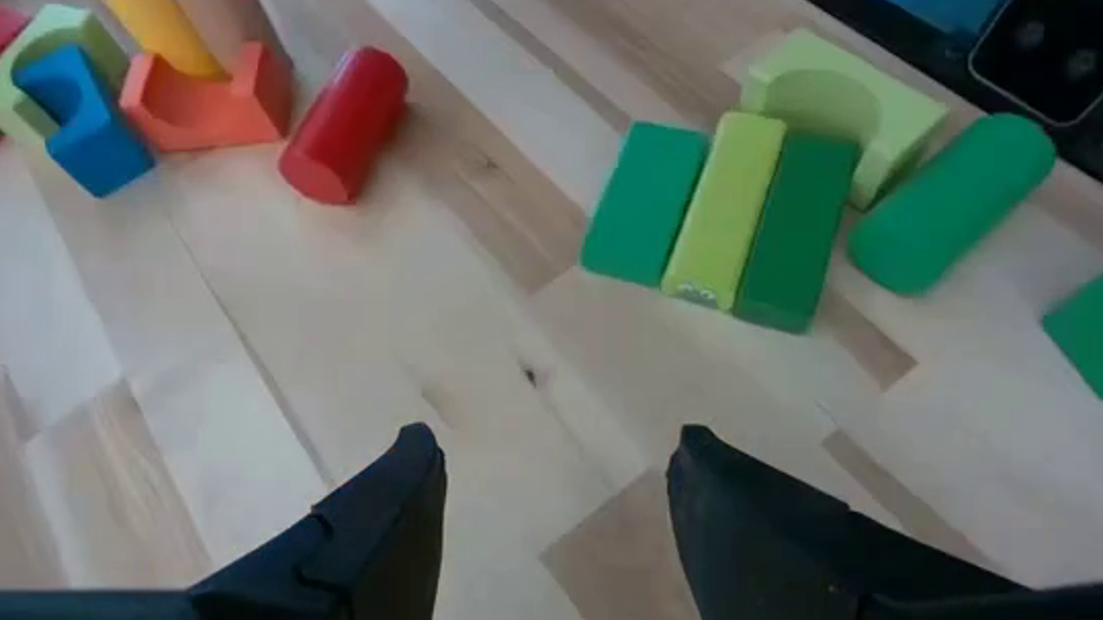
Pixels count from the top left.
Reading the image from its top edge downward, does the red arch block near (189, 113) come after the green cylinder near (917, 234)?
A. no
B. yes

A. no

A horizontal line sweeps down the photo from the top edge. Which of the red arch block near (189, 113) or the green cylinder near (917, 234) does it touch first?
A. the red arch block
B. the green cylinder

A. the red arch block

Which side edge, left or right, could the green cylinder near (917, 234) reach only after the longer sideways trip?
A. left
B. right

A. left

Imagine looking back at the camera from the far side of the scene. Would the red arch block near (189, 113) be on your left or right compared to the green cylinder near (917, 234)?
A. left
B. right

B. right

